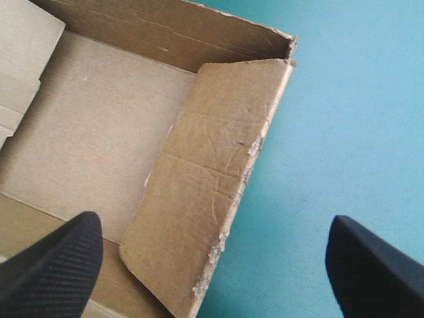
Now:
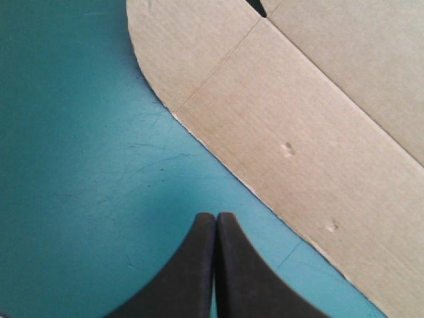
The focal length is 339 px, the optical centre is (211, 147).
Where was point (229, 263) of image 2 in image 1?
on the gripper
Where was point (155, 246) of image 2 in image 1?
out of view
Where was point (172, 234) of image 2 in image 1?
out of view
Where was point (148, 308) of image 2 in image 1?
on the gripper
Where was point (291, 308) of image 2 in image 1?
on the gripper
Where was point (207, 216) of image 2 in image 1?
on the gripper
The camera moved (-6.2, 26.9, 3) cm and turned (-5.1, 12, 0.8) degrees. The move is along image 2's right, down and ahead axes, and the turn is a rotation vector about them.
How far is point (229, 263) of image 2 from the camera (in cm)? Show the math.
Same point in image 1: it moves with the camera, so can't triangulate
Depth by eye ≈ 8.6 cm
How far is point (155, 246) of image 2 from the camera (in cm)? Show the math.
Same point in image 1: out of view, so can't triangulate
Depth by eye ≈ 25.7 cm
